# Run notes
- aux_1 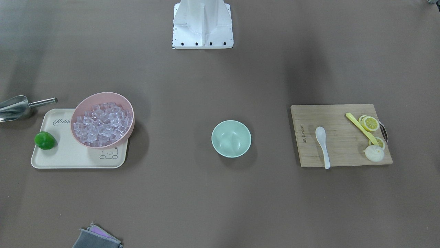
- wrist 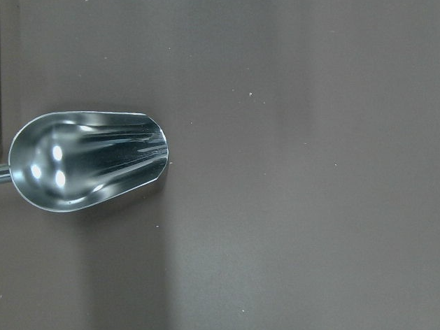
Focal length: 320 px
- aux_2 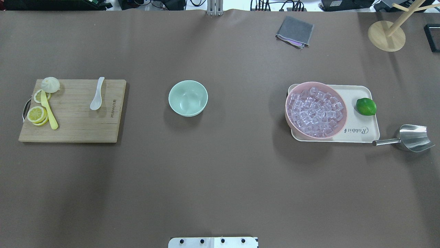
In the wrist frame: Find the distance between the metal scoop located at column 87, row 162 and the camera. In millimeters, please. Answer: 331 millimeters
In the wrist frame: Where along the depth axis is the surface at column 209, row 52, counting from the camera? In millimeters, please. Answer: 348 millimeters
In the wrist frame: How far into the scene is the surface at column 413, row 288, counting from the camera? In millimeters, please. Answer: 359 millimeters
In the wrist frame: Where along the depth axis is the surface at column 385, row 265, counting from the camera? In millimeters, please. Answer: 358 millimeters
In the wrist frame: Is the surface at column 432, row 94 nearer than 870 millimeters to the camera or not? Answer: yes
